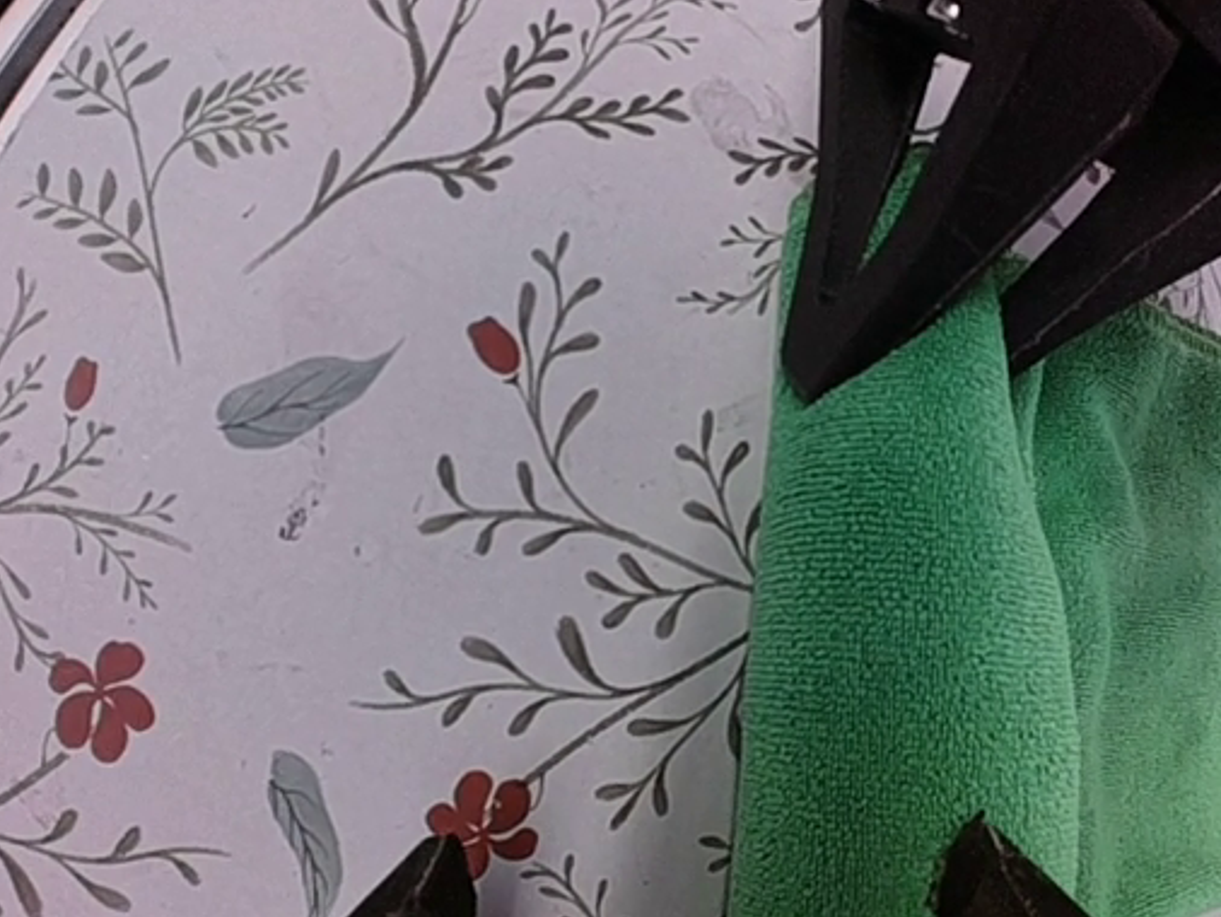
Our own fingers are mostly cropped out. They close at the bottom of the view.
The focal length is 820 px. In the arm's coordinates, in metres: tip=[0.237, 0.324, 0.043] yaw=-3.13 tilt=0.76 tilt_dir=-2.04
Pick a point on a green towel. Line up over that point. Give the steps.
Green towel: at (1019, 597)
Spot straight below the gripper: (621, 817)
Gap right in the picture ≈ 0.038 m
Gap up in the picture ≈ 0.033 m
Picture right, in the arm's axes = (cos(yaw), sin(yaw)) = (cos(-3.13), sin(-3.13)) = (-1.000, -0.012)
Picture up, in the arm's axes = (-sin(yaw), cos(yaw)) = (0.012, -1.000)
Move = gap right · picture right + gap up · picture up = 0.038 · (-1.000, -0.012) + 0.033 · (0.012, -1.000) = (-0.038, -0.033) m
Target = tip + move = (0.237, 0.324) + (-0.038, -0.033) = (0.199, 0.291) m
Length of the move = √((-0.038)² + (-0.033)²) = 0.050 m
Already lined up (within 0.02 m)? 0.050 ≥ 0.02, so no
